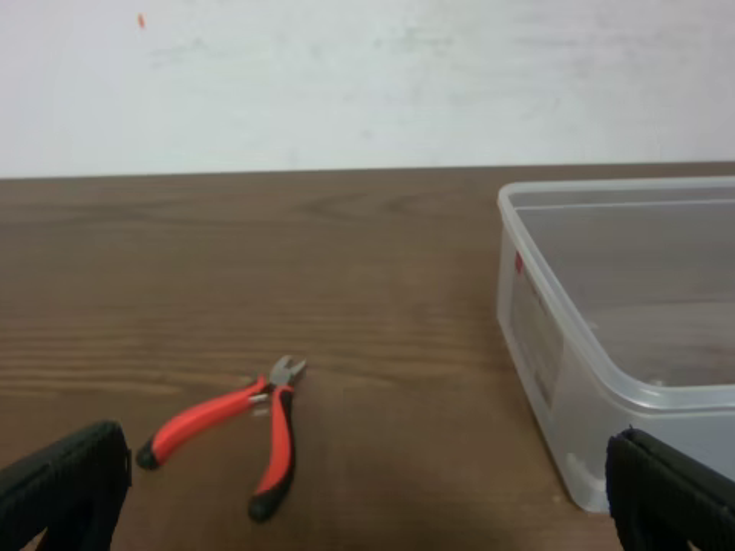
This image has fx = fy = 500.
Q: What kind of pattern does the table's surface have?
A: Wood grain
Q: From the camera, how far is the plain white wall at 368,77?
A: 21.1 inches.
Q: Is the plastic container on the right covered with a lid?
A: No, the plastic container on the right is open at the top.
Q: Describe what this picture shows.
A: A pair of red and black pliers lies on a brown table beside a clear plastic container, with a white wall behind and dark gripper fingers at the lower edges.
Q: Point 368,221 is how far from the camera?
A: 19.5 inches.
